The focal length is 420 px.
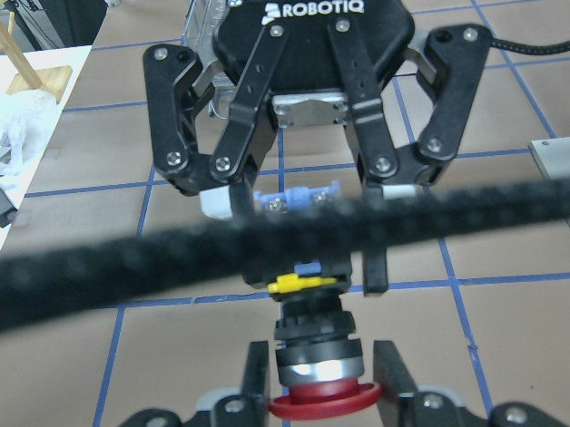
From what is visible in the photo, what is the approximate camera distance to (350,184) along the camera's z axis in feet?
2.344

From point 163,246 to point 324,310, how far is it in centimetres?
6.2

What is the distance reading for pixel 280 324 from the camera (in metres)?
0.147

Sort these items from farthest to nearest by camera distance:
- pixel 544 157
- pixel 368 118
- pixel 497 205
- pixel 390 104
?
pixel 390 104 > pixel 544 157 > pixel 368 118 > pixel 497 205

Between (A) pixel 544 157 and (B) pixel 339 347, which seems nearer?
(B) pixel 339 347

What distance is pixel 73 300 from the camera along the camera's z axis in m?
0.103

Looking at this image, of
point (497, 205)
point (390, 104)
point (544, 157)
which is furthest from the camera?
point (390, 104)

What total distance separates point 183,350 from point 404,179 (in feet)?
1.643

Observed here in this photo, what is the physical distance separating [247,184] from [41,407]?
0.558 meters

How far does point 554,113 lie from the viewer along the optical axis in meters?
0.766

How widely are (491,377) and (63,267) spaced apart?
0.543 meters

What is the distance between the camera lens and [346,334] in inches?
5.70

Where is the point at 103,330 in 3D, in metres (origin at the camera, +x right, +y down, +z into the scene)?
(-0.259, 0.167, 0.600)

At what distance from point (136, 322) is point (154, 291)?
535mm

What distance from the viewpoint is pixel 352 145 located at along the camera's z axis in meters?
0.157

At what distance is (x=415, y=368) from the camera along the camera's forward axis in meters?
0.525

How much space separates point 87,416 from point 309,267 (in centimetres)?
52.2

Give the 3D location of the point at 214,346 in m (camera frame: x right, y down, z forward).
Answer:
(-0.095, 0.180, 0.569)

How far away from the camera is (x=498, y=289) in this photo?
0.577m

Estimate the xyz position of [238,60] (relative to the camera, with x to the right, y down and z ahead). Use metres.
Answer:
(-0.019, -0.061, 0.168)

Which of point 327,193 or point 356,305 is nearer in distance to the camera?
point 327,193

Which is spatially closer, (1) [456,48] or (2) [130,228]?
(1) [456,48]

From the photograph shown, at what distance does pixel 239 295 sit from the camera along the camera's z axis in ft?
2.008
